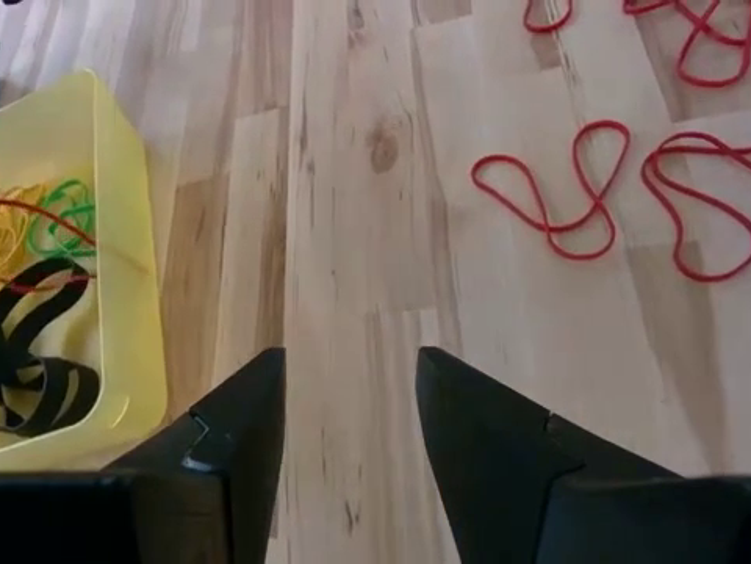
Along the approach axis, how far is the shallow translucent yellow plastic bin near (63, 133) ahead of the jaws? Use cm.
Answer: approximately 30.9 centimetres
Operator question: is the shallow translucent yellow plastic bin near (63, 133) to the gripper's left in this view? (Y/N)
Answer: Y
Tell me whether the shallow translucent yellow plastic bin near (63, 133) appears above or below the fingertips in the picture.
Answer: above
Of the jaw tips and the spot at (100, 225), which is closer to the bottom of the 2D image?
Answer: the jaw tips
